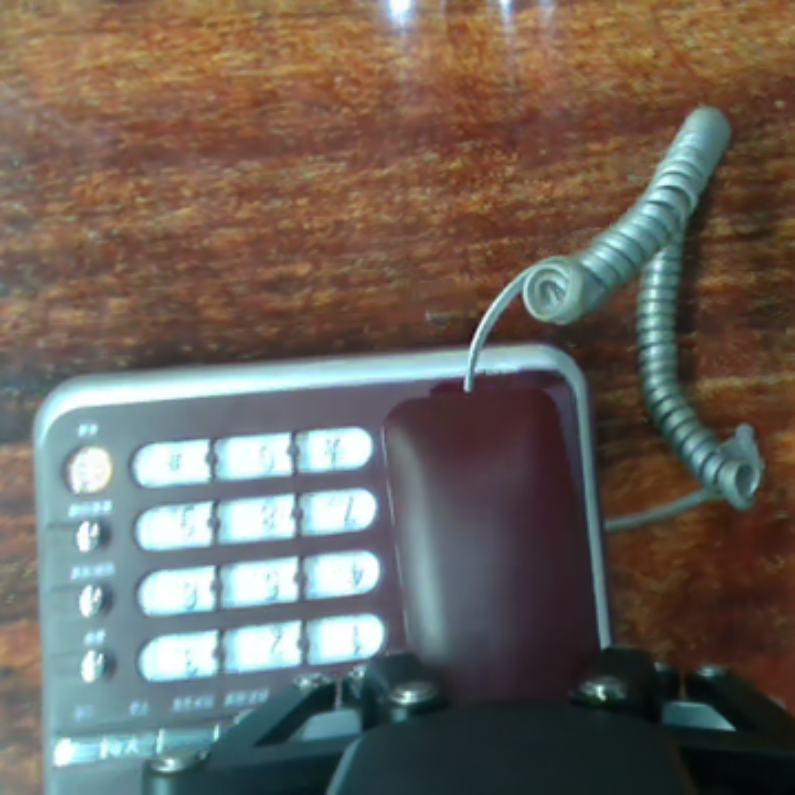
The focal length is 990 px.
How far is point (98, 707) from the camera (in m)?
0.283
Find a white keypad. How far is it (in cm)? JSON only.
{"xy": [171, 462], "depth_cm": 29.3}
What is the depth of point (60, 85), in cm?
31.5
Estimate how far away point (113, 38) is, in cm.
31.6
